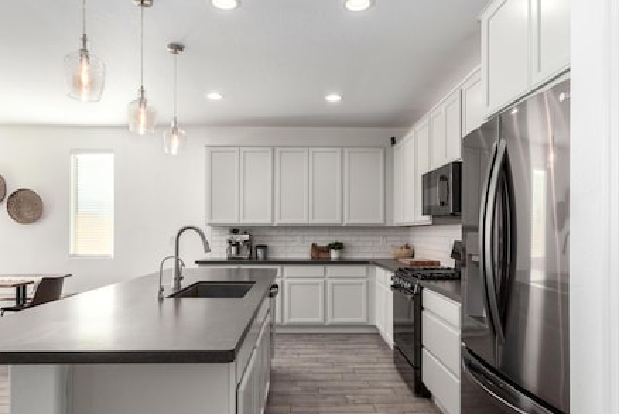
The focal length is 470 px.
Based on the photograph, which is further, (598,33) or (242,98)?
(242,98)

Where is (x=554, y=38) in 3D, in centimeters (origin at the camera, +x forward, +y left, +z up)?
(167, -84, 58)

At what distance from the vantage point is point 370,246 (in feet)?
20.8

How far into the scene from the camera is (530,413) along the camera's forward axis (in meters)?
1.53

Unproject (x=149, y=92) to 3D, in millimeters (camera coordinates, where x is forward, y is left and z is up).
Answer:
(4755, 1607, 1140)

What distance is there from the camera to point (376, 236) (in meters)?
6.32

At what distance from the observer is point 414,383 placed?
137 inches

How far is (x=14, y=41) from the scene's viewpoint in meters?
3.52

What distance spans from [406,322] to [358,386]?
63 cm

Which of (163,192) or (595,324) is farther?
(163,192)

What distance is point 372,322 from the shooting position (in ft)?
18.5

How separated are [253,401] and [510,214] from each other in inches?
53.0

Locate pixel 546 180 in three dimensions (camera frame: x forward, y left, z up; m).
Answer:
(1.49, -0.74, 0.08)

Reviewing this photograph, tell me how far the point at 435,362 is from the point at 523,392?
1.57 m

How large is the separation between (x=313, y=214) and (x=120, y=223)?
258cm

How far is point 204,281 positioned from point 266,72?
2.03 metres

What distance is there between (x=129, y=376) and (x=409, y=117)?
16.1ft

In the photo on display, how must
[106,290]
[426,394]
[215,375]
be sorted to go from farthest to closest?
[426,394], [106,290], [215,375]

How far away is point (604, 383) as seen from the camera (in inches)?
40.7

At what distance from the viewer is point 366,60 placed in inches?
154

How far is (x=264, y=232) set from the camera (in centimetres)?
629

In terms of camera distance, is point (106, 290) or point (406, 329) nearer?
point (106, 290)

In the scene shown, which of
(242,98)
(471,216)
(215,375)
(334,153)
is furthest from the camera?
(334,153)
